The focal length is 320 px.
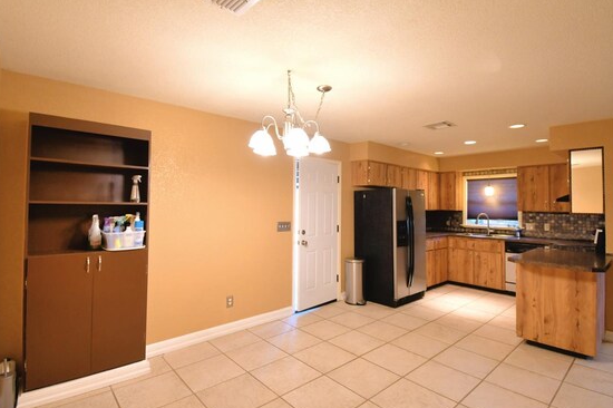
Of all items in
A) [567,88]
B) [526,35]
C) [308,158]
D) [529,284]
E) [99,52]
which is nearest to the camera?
[526,35]

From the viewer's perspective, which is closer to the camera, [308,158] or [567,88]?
[567,88]

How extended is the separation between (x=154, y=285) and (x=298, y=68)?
7.97 feet

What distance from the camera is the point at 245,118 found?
3.71 m

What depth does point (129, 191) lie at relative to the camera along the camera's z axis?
3005 mm

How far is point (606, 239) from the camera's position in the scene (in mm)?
3427

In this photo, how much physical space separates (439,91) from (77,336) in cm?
358

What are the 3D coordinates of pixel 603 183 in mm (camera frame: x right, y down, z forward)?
(3333, -233, 3435)

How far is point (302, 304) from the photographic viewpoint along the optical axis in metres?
4.36

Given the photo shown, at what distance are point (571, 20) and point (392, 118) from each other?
201cm

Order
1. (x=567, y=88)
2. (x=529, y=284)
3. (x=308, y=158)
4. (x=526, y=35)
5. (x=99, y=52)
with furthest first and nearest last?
(x=308, y=158), (x=529, y=284), (x=567, y=88), (x=99, y=52), (x=526, y=35)

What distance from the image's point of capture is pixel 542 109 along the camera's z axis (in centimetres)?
314

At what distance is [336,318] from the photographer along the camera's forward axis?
13.6 ft

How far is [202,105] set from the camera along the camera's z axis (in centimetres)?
326

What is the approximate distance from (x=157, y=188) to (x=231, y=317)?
165 cm

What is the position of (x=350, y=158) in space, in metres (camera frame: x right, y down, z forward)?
(0.71, -0.73, 5.02)

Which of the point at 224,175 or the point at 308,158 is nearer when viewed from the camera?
the point at 224,175

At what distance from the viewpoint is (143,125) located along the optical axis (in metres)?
3.07

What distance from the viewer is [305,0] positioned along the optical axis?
5.07 feet

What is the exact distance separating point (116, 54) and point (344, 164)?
339 centimetres

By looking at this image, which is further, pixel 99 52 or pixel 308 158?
pixel 308 158

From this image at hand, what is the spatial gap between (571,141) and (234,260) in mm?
4215

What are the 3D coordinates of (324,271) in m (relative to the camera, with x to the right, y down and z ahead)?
(0.28, 0.99, 4.69)
